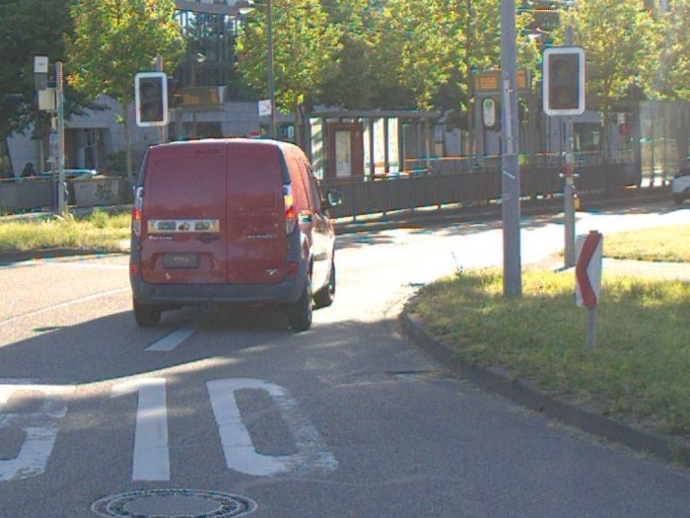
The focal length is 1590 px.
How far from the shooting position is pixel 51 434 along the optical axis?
9364 millimetres

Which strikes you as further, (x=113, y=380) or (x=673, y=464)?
(x=113, y=380)

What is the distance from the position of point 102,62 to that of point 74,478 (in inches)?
1589

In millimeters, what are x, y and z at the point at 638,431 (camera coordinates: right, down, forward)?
(1630, 914, 9203)

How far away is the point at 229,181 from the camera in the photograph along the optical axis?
14.7 meters

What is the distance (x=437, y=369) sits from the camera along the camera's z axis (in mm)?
12598

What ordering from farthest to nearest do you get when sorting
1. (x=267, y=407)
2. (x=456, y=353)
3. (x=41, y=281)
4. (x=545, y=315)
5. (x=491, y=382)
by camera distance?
(x=41, y=281) → (x=545, y=315) → (x=456, y=353) → (x=491, y=382) → (x=267, y=407)

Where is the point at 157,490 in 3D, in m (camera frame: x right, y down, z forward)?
(-0.92, 1.08, 7.80)

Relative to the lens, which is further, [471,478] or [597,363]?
[597,363]

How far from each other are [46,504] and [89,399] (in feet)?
11.3

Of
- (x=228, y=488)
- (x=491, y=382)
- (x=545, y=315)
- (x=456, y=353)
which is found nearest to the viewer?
(x=228, y=488)

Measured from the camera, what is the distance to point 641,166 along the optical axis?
52.3m

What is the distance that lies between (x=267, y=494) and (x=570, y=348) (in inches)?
173

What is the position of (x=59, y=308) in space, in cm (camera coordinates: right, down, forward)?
(-311, 52, 1723)

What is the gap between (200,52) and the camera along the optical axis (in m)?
51.8

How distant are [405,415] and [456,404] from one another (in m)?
0.62

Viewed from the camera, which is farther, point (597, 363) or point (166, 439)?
point (597, 363)

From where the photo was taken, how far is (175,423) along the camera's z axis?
991 cm

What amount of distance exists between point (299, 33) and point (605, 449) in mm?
47217

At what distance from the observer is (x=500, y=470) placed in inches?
328

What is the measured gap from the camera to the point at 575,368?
11.0m

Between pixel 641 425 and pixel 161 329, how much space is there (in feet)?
23.0

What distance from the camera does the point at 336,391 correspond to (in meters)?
11.4
